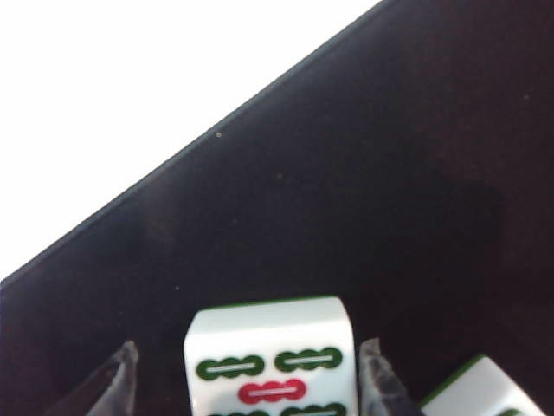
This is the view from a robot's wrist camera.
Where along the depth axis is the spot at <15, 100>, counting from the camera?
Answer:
Close to 0.115m.
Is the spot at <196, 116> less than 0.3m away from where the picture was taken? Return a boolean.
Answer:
true
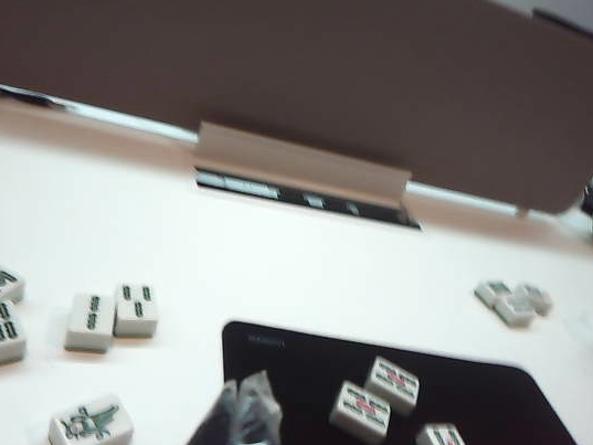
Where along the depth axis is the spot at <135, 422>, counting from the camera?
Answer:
Close to 0.365m.
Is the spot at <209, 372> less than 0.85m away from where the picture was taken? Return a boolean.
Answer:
true
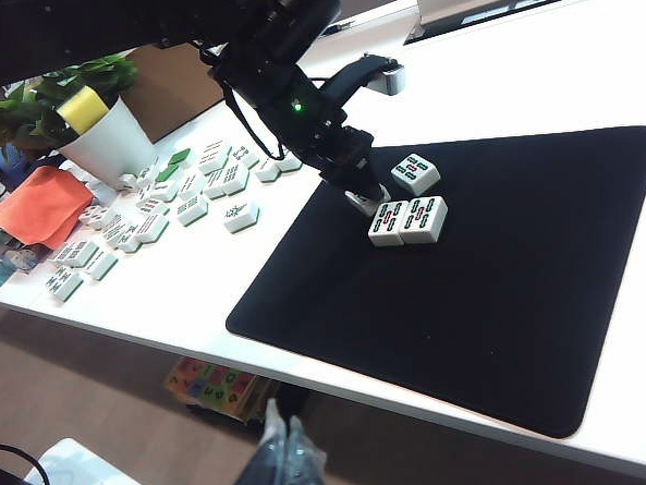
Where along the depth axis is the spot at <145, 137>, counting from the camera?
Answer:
Close to 1.033m.
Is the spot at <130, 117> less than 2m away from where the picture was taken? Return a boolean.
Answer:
true
